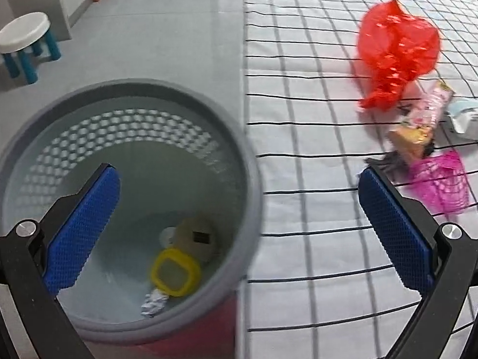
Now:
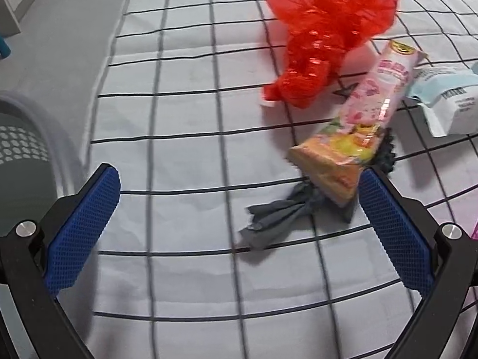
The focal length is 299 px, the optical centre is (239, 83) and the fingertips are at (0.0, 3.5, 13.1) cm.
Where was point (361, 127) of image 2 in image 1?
[422, 126]
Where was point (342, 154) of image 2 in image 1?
[414, 138]
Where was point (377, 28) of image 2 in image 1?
[424, 70]
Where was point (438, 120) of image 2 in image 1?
[459, 125]
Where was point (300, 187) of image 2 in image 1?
[388, 155]
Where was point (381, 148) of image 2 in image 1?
[431, 139]
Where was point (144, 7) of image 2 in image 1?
[261, 37]
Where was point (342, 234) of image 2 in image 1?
[410, 184]
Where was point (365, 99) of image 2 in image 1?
[424, 111]
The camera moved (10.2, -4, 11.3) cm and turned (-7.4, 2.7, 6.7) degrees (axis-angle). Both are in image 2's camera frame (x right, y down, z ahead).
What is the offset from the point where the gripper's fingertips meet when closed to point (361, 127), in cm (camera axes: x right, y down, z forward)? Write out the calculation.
Same point in image 1: (422, 126)
Lens distortion: large, but it has little effect on this depth
With the camera's turn undone = (422, 126) rotated by (7.4, -2.7, -6.7) degrees = (404, 66)
Disparity in y = 66 − 127 = -61 px
Pixels from centre = 66 − 83 = -17 px
Depth = (focal length × move down − pixels from centre × move ahead) / disparity = (299 × (-4) − (-17) × 11.3) / (-61) = (-1196 − (-192.1)) / (-61) = -1003.9 / (-61) = 16.5 cm
Right of the camera ≈ 7.2 cm
Down from the camera ≈ 2.6 cm
From the fingertips = (right, down, depth) − fingertips = (7.2, 2.6, 16.5) − (0.0, 3.5, 13.1) = (7.2, -0.9, 3.4) cm
Would closing now pinch that exact spot? no
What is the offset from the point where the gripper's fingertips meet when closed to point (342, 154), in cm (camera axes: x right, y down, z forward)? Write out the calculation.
Same point in image 1: (414, 138)
Lens distortion: large, but it has little effect on this depth
With the camera's turn undone = (414, 138) rotated by (7.4, -2.7, -6.7) degrees = (397, 79)
Disparity in y = 79 − 154 = -75 px
Pixels from centre = 79 − 83 = -4 px
Depth = (focal length × move down − pixels from centre × move ahead) / disparity = (299 × (-4) − (-4) × 11.3) / (-75) = (-1196 − (-45.2)) / (-75) = -1150.8 / (-75) = 15.3 cm
Right of the camera ≈ 5.6 cm
Down from the camera ≈ 3.9 cm
From the fingertips = (right, down, depth) − fingertips = (5.6, 3.9, 15.3) − (0.0, 3.5, 13.1) = (5.6, 0.4, 2.2) cm
Would closing now pinch that exact spot? no
